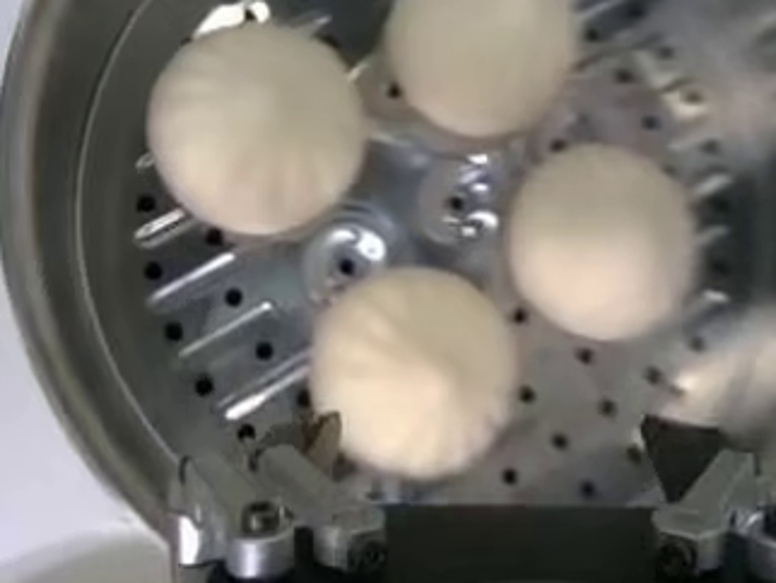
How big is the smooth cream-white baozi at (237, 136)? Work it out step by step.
Real size ≈ 7.1 cm
Opposite edges: (158, 170), (353, 87)
Apparent size = √((353 - 158)² + (170 - 87)²) = 212 px
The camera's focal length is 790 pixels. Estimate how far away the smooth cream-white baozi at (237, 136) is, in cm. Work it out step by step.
Distance = focal length × real size / apparent size = 790 × 7.1 / 212 = 26.5 cm
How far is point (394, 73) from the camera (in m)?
0.307
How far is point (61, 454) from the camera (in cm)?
40.0
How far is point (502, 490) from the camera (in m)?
0.309
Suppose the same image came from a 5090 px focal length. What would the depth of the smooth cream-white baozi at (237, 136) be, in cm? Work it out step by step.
Distance = focal length × real size / apparent size = 5090 × 7.1 / 212 = 170.5 cm
